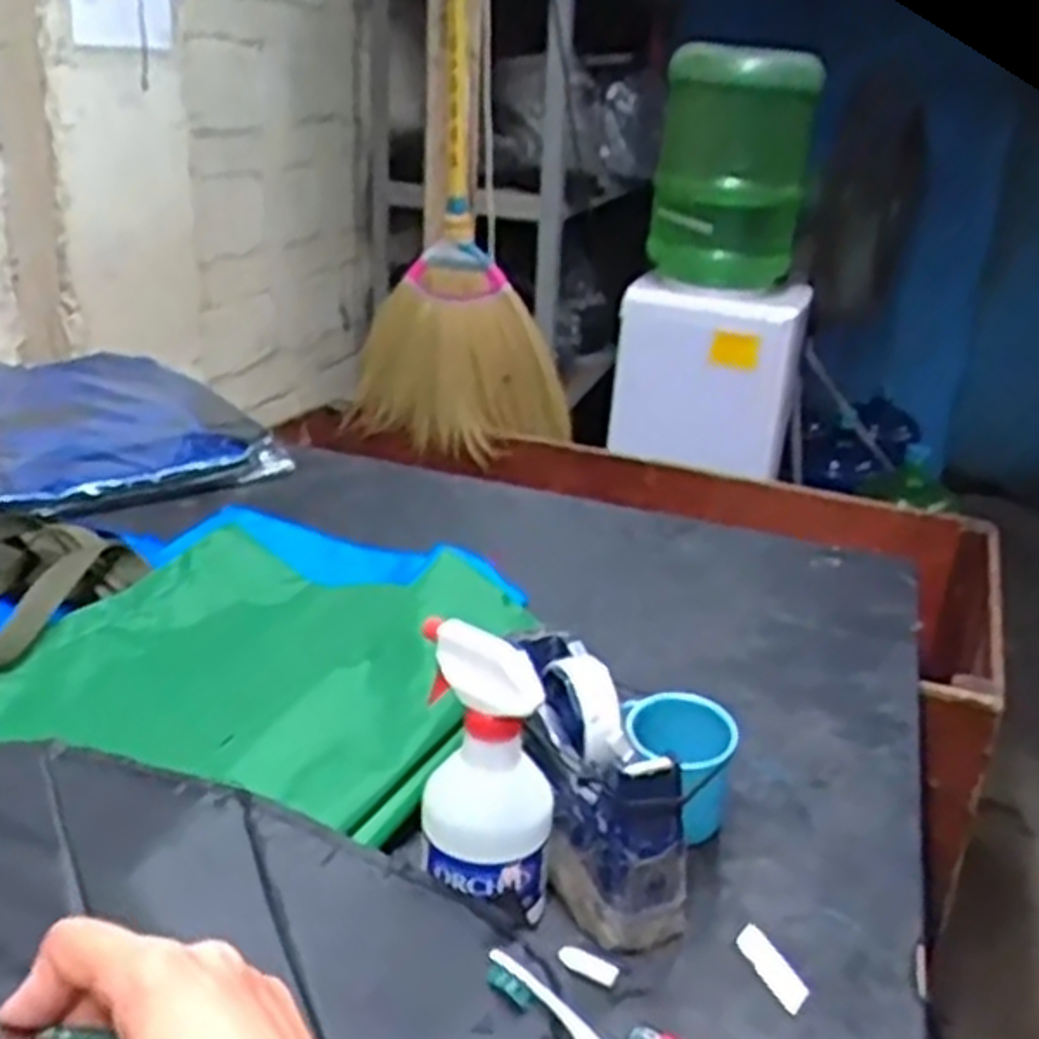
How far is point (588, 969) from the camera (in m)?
0.641
